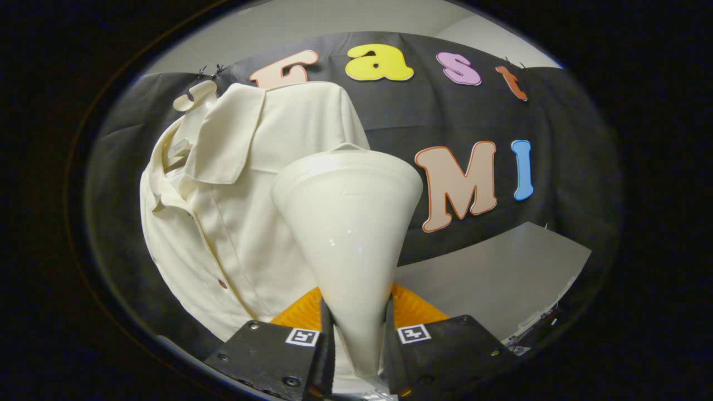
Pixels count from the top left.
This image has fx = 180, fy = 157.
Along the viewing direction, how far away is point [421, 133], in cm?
48.4 centimeters
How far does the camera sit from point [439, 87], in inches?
17.0 inches
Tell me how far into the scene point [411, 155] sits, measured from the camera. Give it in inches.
19.7 inches
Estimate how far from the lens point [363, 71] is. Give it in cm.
42.2 centimeters
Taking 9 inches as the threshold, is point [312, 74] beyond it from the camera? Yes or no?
Yes
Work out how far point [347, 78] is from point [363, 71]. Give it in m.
0.068 meters
